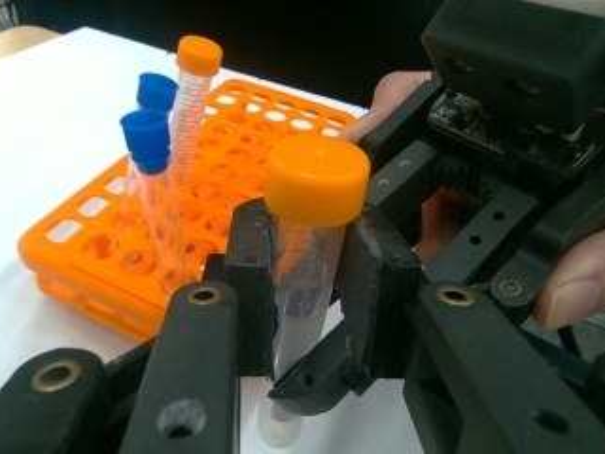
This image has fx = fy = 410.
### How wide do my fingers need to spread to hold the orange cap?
2.0 cm

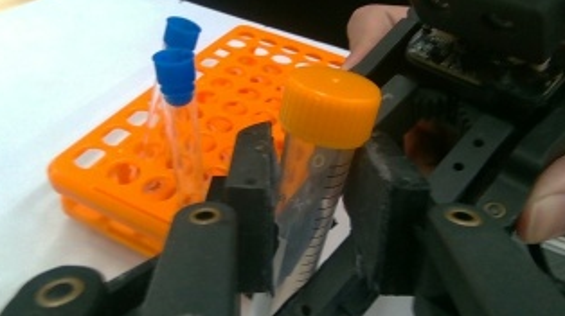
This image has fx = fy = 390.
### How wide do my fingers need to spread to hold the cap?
2.0 cm

